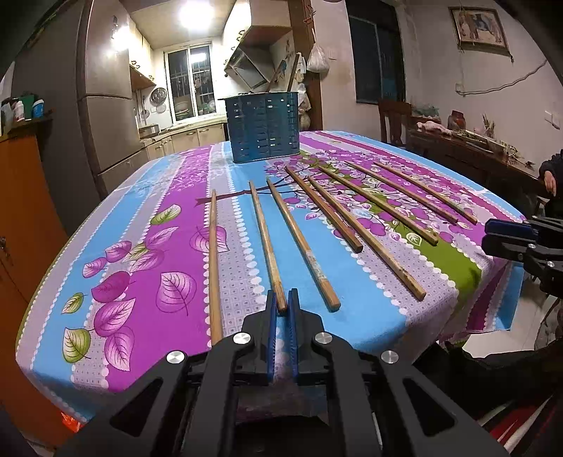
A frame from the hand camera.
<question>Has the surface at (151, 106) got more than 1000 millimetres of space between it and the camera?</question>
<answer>Yes</answer>
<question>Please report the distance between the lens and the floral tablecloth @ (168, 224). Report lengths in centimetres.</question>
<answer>23.2 centimetres, roughly.</answer>
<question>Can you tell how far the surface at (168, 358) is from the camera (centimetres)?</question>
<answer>The surface at (168, 358) sits about 6.2 centimetres away.</answer>
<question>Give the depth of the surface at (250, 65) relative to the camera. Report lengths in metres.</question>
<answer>About 1.871 metres from the camera.</answer>
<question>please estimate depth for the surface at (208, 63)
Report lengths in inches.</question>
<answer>Close to 100.1 inches.</answer>
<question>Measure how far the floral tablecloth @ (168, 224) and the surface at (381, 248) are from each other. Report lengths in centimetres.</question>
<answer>Just about 22.7 centimetres.</answer>
